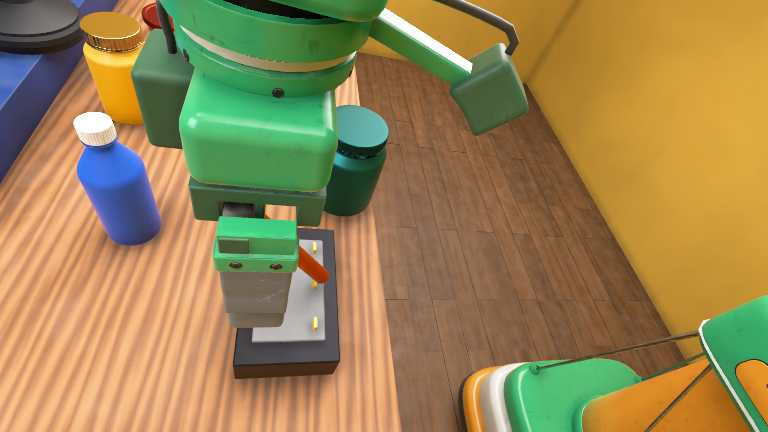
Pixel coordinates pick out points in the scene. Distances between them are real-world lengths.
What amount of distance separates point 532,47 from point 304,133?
105.08 inches

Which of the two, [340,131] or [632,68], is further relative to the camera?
[632,68]

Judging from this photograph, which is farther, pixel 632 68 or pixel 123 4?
pixel 632 68

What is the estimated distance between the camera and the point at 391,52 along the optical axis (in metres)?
2.306

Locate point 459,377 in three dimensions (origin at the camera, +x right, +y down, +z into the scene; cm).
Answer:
(24.1, 51.6, 121.7)

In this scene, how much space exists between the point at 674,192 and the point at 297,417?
1.797 m

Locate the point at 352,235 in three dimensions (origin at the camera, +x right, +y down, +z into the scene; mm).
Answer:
(-44, 27, 530)

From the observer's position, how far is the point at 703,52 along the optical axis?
1.512 m

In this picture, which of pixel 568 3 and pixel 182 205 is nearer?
pixel 182 205

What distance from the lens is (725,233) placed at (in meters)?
1.398

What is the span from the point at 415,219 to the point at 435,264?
0.217 metres

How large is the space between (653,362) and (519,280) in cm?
57.5

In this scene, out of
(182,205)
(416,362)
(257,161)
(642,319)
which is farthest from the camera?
(642,319)

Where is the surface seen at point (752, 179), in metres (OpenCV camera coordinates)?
(1.286, -0.127, 1.329)

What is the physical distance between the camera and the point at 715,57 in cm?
146.9

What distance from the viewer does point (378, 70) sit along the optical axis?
221.1cm

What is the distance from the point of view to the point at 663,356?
1483 mm

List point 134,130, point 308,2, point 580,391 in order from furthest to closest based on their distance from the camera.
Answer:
point 580,391, point 134,130, point 308,2

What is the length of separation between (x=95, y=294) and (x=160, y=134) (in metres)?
0.345

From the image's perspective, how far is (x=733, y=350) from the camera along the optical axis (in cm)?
52.9

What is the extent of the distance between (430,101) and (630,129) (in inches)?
39.34

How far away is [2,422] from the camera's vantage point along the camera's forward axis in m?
0.319

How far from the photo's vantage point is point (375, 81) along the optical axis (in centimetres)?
213.3
